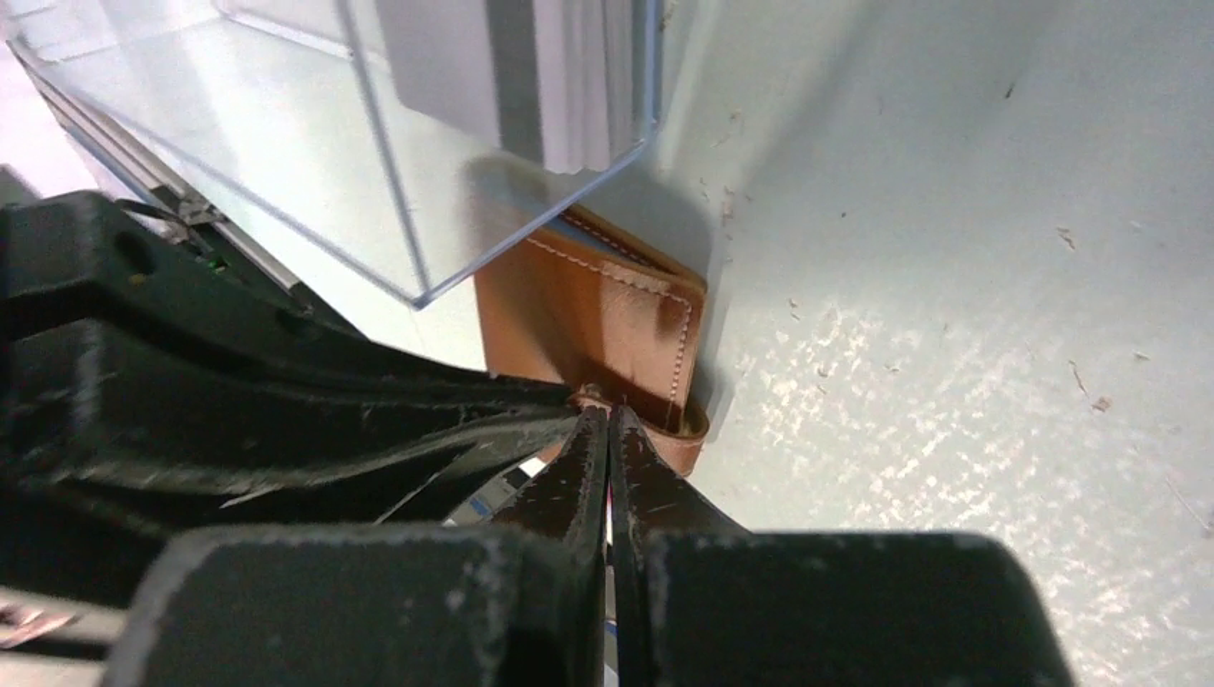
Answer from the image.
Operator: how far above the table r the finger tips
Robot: 30 millimeters
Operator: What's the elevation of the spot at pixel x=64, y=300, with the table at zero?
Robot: 100 millimeters
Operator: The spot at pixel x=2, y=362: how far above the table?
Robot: 109 millimeters
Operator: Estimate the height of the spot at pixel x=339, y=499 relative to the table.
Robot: 85 millimeters
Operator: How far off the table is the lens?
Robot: 102 millimeters
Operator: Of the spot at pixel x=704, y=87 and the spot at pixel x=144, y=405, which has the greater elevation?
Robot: the spot at pixel x=144, y=405
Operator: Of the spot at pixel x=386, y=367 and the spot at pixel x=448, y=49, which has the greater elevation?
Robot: the spot at pixel x=386, y=367
